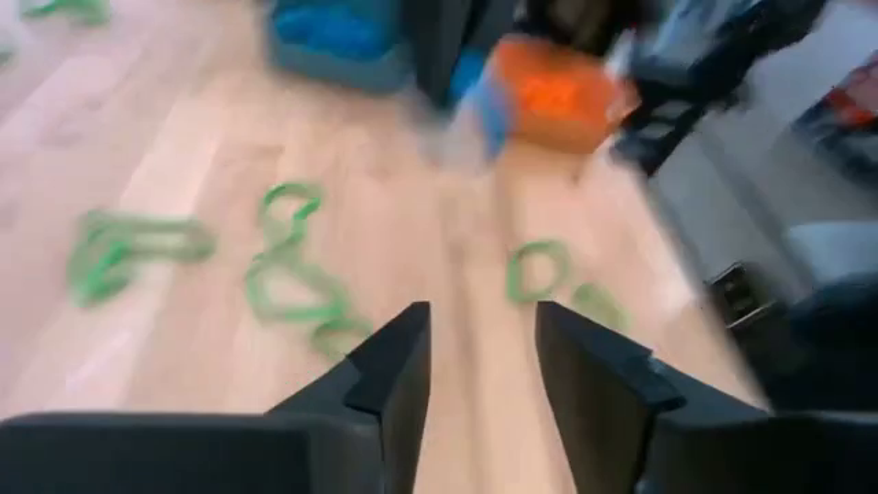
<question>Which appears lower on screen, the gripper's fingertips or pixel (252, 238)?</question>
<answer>The gripper's fingertips</answer>
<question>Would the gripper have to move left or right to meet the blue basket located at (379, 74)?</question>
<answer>Left</answer>
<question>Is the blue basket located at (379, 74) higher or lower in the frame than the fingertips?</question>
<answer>Higher</answer>
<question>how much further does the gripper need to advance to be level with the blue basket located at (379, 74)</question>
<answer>38.2 centimeters</answer>
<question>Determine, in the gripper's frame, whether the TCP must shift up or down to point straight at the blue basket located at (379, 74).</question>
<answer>Up</answer>
